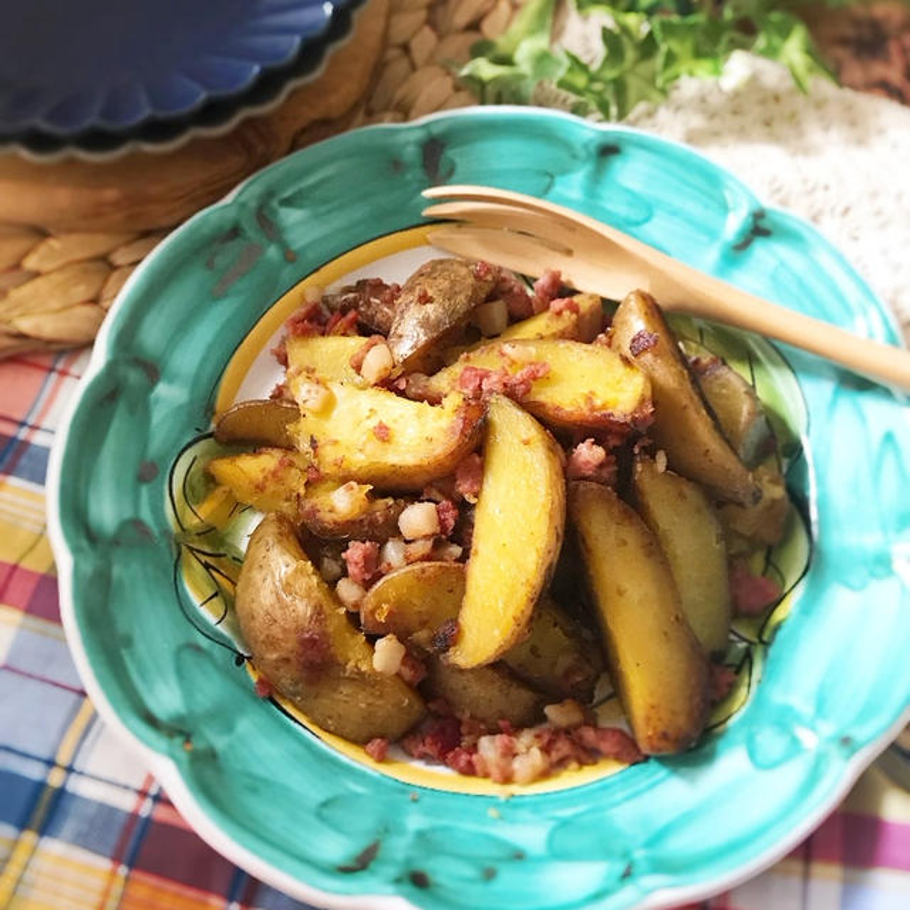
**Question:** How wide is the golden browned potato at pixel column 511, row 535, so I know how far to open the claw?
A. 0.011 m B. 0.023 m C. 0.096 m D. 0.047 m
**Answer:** B. 0.023 m

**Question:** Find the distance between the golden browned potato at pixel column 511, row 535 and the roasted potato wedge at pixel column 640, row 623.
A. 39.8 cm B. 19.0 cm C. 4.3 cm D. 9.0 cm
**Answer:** C. 4.3 cm

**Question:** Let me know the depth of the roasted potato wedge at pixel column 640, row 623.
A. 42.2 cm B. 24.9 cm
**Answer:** A. 42.2 cm

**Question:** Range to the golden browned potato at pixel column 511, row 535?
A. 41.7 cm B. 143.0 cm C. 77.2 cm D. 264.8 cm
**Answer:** A. 41.7 cm

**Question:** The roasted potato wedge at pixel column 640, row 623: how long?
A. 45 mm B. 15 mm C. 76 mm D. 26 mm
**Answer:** C. 76 mm

